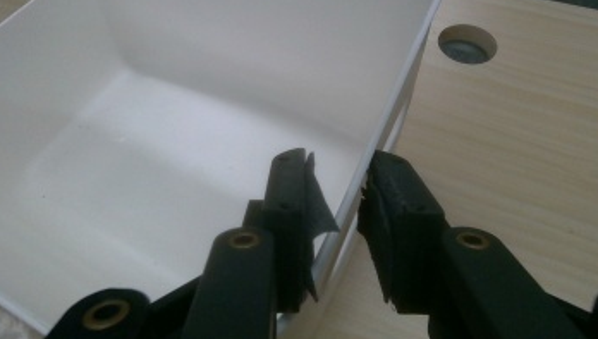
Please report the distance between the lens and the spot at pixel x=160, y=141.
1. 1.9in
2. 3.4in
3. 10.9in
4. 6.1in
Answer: 3
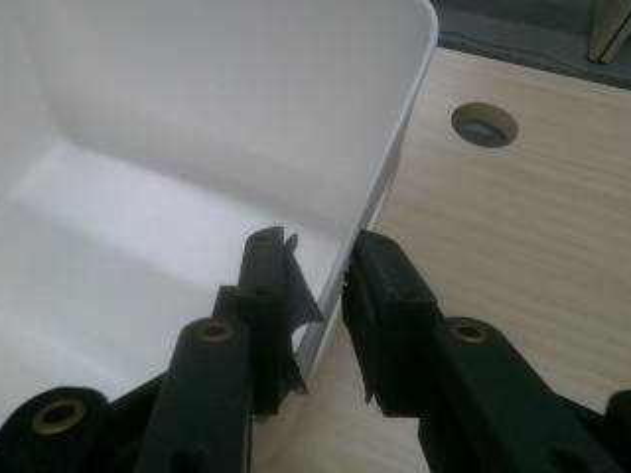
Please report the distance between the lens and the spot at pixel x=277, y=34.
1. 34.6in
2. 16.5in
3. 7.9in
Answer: 3
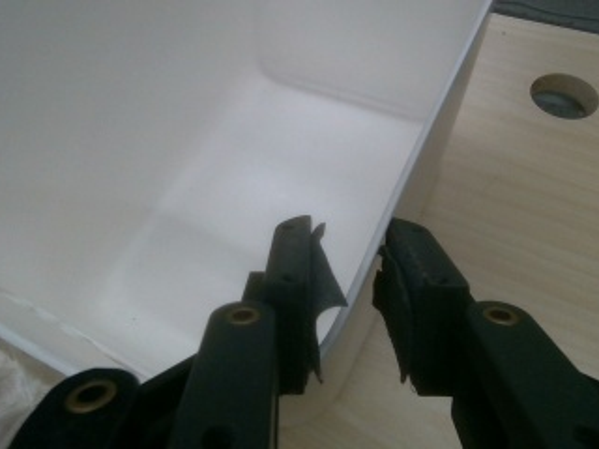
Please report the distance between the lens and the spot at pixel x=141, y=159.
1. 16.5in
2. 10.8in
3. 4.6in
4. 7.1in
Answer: 2
